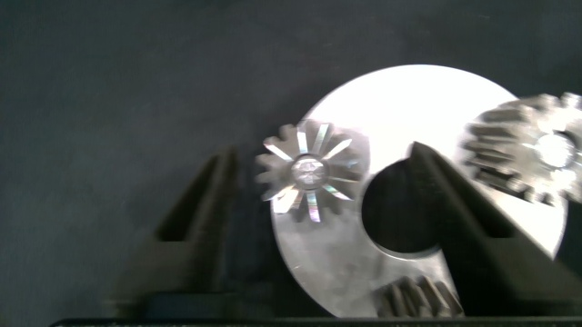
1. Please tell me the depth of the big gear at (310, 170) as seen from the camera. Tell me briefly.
The big gear at (310, 170) is at a depth of 5 inches.
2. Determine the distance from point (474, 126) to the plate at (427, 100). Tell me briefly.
Point (474, 126) and the plate at (427, 100) are 1 inch apart.
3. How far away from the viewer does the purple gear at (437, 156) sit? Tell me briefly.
This image doesn't seem to have a purple gear in it.
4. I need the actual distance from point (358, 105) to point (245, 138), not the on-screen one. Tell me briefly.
Between point (358, 105) and point (245, 138), the distance is 2 inches.
